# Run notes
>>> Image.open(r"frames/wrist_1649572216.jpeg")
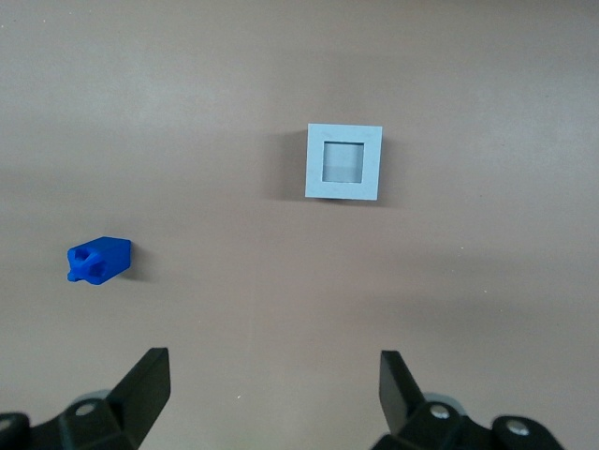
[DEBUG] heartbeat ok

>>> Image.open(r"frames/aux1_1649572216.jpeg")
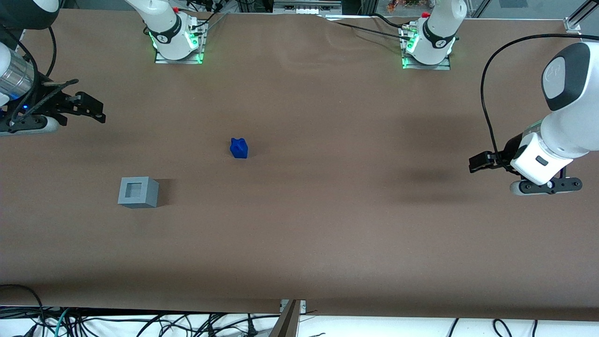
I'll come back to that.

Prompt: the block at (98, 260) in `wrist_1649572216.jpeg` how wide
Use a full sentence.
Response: Side to side, the width of the block at (98, 260) in `wrist_1649572216.jpeg` is about 8.9 centimeters.

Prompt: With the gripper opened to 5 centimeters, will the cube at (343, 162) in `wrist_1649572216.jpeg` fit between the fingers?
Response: no

